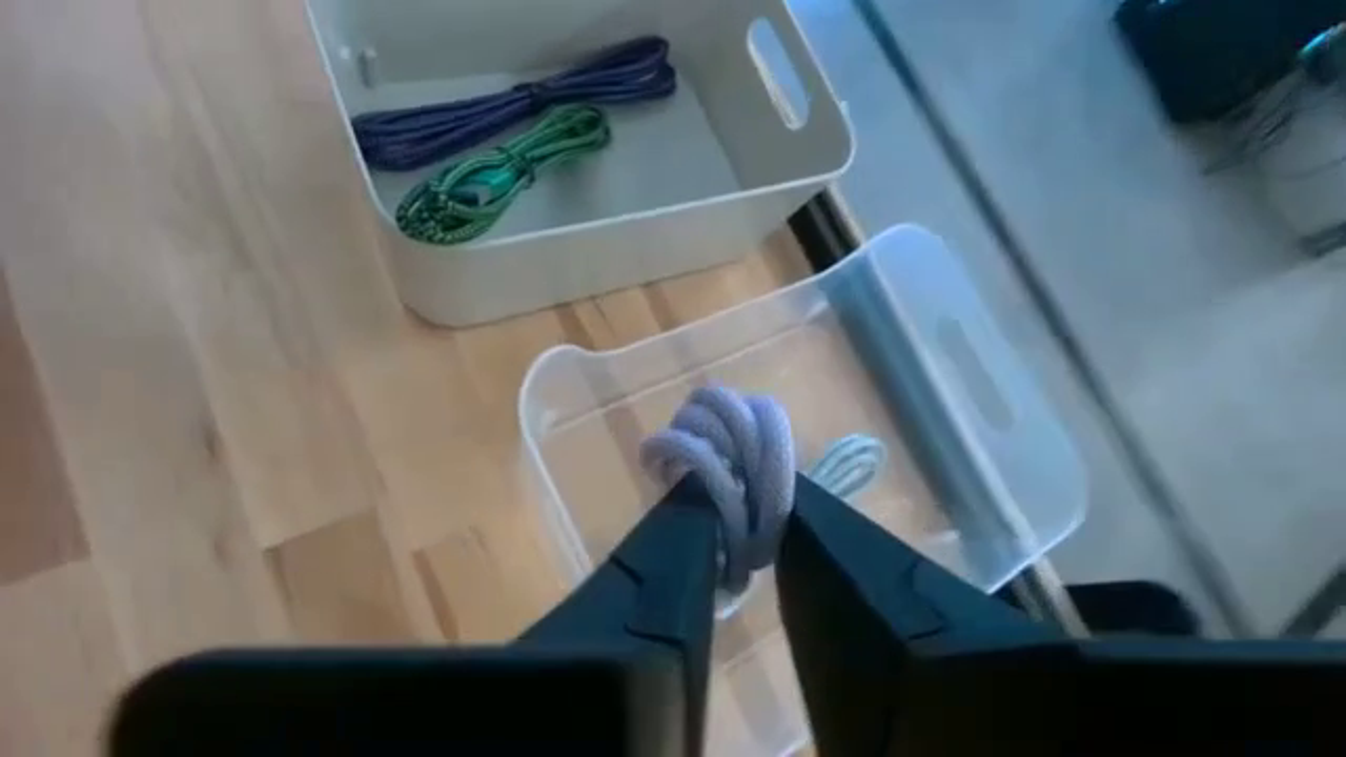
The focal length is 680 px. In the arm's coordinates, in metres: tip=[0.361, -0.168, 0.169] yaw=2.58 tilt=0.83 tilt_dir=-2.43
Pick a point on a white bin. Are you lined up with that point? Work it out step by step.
White bin: at (568, 238)
Spot straight below the gripper: (574, 604)
Offset right in the image ~ -0.022 m
Offset up in the image ~ 0.112 m
Image right, in the arm's axes = (cos(yaw), sin(yaw)) = (cos(2.58), sin(2.58)) = (-0.846, 0.533)
Image up, in the arm's axes = (-sin(yaw), cos(yaw)) = (-0.533, -0.846)
Move = offset right * image right + offset up * image up = -0.022 * (-0.846, 0.533) + 0.112 * (-0.533, -0.846) = (-0.041, -0.106) m
New position = tip + move = (0.361, -0.168) + (-0.041, -0.106) = (0.320, -0.274) m
Length of the move = sqrt((-0.041)**2 + (-0.106)**2) = 0.114 m
Lined up (within 0.02 m)? 0.114 >= 0.02, so no
